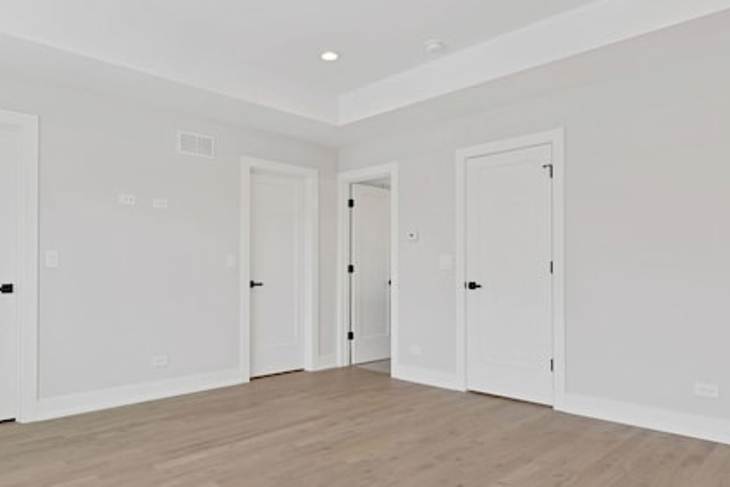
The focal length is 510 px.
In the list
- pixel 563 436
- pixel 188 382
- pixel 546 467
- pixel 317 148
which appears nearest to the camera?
pixel 546 467

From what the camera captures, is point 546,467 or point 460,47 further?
point 460,47

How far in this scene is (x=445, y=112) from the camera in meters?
4.92

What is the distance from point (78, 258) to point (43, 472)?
181 centimetres

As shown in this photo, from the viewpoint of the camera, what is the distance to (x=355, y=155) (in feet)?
19.8

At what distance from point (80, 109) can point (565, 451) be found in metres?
4.43

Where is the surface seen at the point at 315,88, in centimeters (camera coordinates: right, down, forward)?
(-49, -148, 500)

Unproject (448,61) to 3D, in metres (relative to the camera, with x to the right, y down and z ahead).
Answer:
(0.67, -1.49, 4.37)

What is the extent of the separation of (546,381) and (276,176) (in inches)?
134

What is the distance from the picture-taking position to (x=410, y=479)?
2.79 m

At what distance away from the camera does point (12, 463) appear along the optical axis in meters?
2.86

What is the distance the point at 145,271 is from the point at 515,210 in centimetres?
335

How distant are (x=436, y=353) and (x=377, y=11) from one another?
321 centimetres

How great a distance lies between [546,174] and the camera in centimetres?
451

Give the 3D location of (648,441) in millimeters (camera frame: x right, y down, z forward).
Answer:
(1918, 1357, 3536)

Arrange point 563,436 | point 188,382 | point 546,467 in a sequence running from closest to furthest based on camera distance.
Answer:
point 546,467
point 563,436
point 188,382

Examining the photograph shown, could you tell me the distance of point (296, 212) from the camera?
230 inches

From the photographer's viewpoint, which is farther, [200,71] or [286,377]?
[286,377]

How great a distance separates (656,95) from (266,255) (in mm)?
3757

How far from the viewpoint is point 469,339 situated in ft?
16.2

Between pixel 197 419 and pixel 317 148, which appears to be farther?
pixel 317 148

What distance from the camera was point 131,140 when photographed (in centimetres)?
440

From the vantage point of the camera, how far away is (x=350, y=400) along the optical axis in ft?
14.8
